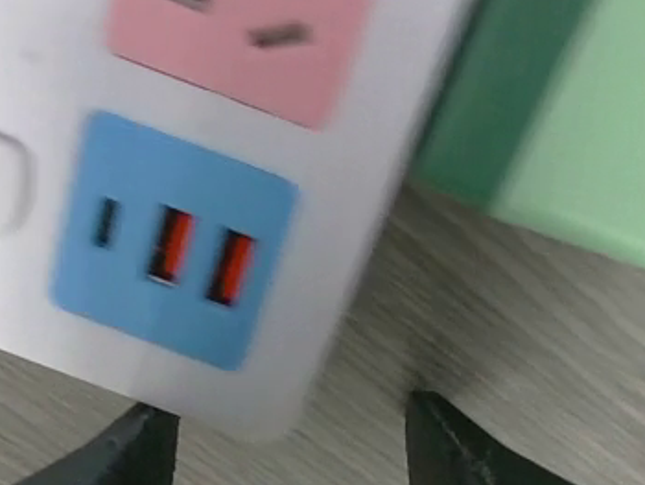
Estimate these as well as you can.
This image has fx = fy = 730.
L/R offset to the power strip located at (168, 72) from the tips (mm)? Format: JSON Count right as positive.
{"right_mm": -17}
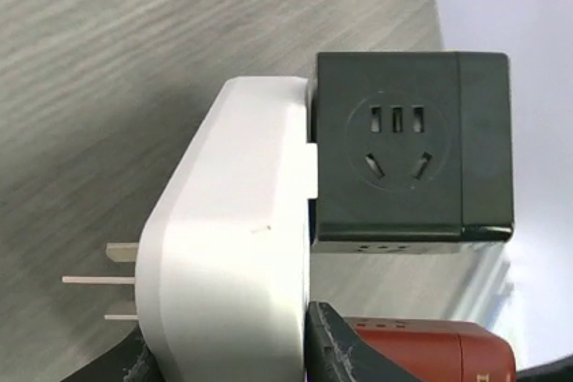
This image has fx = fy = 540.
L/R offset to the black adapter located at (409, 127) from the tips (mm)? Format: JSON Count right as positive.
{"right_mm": 48}
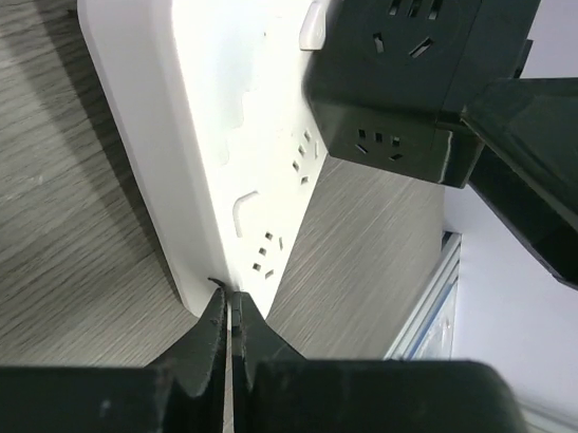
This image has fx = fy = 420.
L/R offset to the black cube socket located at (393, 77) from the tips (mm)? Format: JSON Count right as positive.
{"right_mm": 56}
